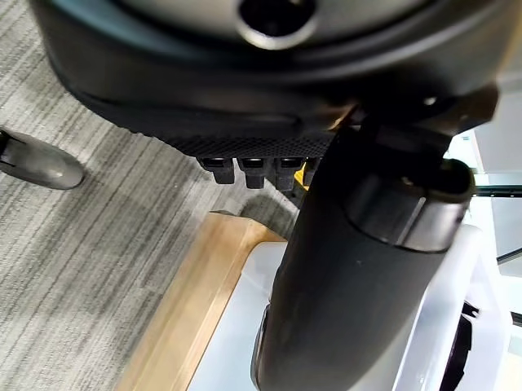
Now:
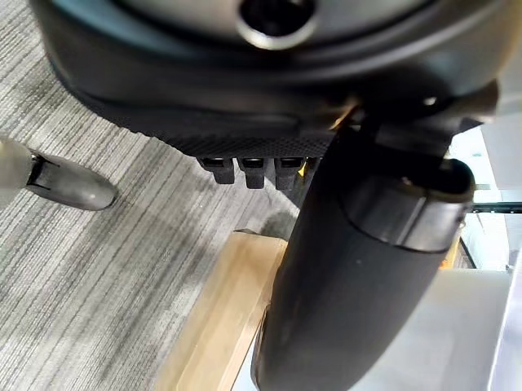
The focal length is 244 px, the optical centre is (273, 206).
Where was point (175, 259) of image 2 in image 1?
[150, 239]
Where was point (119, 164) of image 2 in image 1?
[88, 142]
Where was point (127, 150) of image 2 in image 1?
[96, 128]
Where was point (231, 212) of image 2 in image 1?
[207, 193]
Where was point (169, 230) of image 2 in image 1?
[142, 209]
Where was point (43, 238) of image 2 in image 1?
[12, 216]
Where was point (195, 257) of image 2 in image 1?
[170, 237]
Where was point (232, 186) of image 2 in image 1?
hidden
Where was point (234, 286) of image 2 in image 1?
[207, 265]
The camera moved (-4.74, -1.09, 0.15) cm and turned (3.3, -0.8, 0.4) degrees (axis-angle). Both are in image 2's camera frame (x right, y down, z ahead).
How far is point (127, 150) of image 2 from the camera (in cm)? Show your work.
Same point in image 1: (96, 128)
Lens distortion: small
With the camera's turn undone = (96, 128) rotated by (-3.3, 0.8, -0.4) degrees = (103, 145)
Shift in x = 103 - 127 = -24 px
Pixels from centre = 103 - 273 = -170 px
Depth = (focal length * move right - pixels from centre * move ahead) / shift = (244 * (-4.74) - (-170) * 0.15) / (-24) = (-1156.56 - (-25.5)) / (-24) = -1131.06 / (-24) = 47.1 cm
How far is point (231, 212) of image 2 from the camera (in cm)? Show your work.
Same point in image 1: (207, 193)
Lens distortion: small
With the camera's turn undone = (207, 193) rotated by (-3.3, 0.8, -0.4) degrees = (211, 208)
Shift in x = 211 - 231 = -20 px
Pixels from centre = 211 - 273 = -62 px
Depth = (focal length * move right - pixels from centre * move ahead) / shift = (244 * (-4.74) - (-62) * 0.15) / (-20) = (-1156.56 - (-9.3)) / (-20) = -1147.26 / (-20) = 57.4 cm
